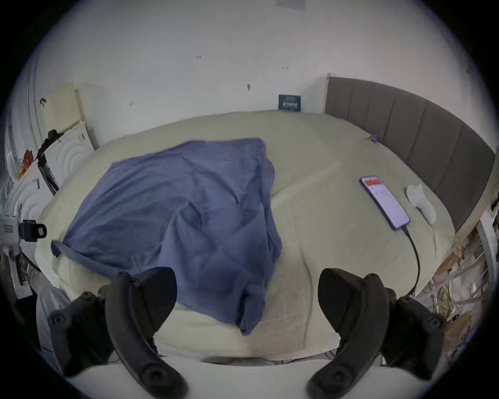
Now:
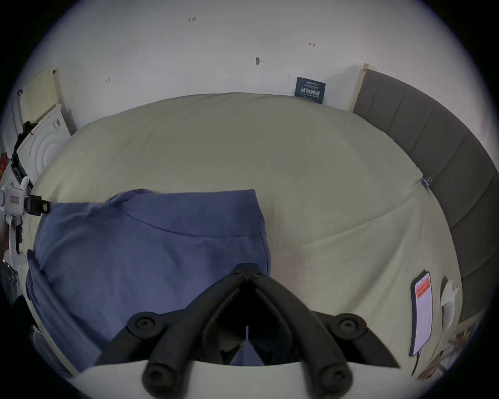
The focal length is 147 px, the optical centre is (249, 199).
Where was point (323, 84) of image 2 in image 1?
[299, 96]
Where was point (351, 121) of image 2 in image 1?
[317, 118]
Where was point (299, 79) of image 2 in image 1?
[280, 96]
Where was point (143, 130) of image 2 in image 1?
[180, 134]
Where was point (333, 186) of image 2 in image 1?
[293, 143]
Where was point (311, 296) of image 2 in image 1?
[282, 170]
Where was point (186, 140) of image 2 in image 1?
[213, 135]
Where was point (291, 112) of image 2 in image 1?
[273, 118]
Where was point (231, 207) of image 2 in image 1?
[244, 147]
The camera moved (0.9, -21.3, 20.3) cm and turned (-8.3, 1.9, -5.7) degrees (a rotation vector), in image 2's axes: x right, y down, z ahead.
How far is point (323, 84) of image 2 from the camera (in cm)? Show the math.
Match in image 1: (299, 96)
Lens distortion: too large to triangulate
Estimated depth ≈ 59.7 cm
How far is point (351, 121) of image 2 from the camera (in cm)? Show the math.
Match in image 1: (317, 118)
Lens distortion: too large to triangulate
Estimated depth ≈ 45.5 cm
